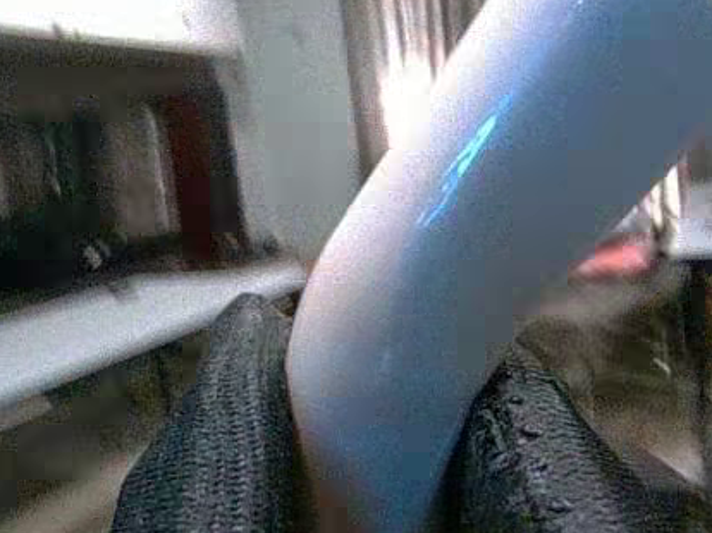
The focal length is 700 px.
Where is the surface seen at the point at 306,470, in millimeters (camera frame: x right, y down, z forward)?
(-5, 22, 73)

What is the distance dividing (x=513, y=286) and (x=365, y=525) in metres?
0.030

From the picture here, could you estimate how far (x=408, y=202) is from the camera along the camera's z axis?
0.230 ft

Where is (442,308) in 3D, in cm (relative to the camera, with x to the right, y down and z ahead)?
(0.8, 0.4, 6.9)

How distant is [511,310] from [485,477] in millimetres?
16

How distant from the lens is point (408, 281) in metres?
0.069

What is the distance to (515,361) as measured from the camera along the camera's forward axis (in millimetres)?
79

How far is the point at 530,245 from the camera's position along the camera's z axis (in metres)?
0.069

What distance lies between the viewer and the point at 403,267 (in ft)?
0.226

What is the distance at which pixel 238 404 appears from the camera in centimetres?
6.8

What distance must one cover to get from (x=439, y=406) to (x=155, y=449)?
0.028 metres

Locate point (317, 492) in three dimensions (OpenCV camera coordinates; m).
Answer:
(-0.004, 0.024, 0.074)

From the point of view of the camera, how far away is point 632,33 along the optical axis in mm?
67

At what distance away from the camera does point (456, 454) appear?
72 millimetres

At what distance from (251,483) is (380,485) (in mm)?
18

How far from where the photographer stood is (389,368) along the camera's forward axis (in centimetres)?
7.0

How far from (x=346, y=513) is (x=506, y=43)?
0.051m

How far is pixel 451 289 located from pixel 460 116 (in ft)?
0.056
